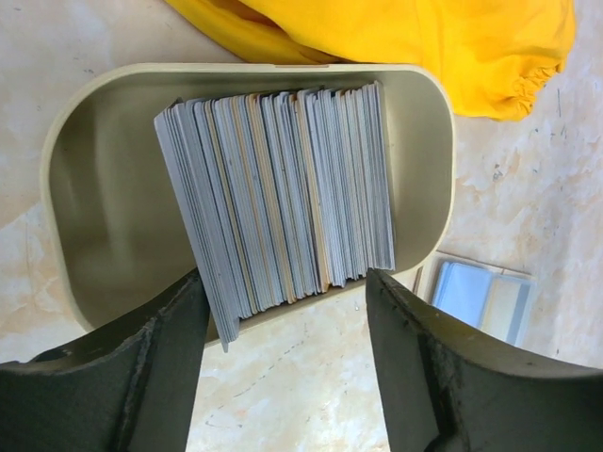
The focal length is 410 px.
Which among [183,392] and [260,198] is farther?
[260,198]

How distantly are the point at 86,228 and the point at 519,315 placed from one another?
13.62 inches

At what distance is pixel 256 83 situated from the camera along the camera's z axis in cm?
15.7

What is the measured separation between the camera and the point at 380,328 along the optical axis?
12.6 centimetres

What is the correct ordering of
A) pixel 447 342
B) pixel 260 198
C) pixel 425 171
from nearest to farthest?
pixel 447 342, pixel 260 198, pixel 425 171

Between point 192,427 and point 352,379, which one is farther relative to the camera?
point 352,379

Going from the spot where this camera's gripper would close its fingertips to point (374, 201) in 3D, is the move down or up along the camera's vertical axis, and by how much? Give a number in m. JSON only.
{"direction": "up", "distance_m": 0.030}

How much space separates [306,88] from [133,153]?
0.244 feet

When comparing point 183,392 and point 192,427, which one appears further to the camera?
point 192,427

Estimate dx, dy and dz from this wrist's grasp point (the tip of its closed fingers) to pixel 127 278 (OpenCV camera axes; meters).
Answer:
(-0.067, 0.002, 0.017)

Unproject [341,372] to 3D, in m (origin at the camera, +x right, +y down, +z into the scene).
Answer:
(0.025, 0.093, 0.260)

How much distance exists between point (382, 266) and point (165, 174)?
104mm

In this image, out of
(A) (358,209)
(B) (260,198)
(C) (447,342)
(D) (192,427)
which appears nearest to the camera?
(C) (447,342)

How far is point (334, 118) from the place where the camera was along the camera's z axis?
0.161 metres

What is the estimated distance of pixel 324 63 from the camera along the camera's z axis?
0.566 ft

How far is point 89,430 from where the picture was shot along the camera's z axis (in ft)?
0.193

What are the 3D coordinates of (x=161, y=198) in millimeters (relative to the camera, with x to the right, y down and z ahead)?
(-60, -12, 173)

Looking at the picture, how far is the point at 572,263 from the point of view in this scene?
424 millimetres

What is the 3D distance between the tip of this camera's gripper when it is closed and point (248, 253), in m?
0.017

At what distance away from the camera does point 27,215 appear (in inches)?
5.88

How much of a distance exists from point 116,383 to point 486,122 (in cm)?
30.3

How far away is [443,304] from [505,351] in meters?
0.222

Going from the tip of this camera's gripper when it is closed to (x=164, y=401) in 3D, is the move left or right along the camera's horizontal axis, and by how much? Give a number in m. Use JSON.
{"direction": "left", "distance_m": 0.026}

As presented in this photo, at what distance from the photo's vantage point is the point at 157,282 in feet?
0.578

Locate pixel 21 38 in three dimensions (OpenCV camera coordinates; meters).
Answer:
(-0.099, -0.066, 0.139)

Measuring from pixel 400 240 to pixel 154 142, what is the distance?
14.2 cm

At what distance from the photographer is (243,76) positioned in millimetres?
147
